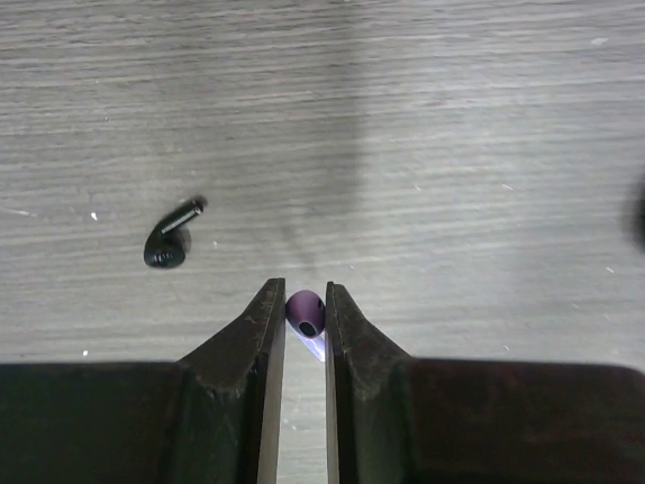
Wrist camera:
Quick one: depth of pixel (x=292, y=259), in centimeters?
Close to 18.5 centimeters.
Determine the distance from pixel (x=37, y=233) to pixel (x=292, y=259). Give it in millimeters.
The distance is about 105 millimeters.
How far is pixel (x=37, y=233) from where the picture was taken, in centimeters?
Its depth is about 17.5 centimeters.
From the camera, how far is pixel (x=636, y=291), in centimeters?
About 19.9 centimeters from the camera.
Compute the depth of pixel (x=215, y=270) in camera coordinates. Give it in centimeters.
It's roughly 18.6 centimeters from the lens.
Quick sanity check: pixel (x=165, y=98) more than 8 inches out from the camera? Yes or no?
No
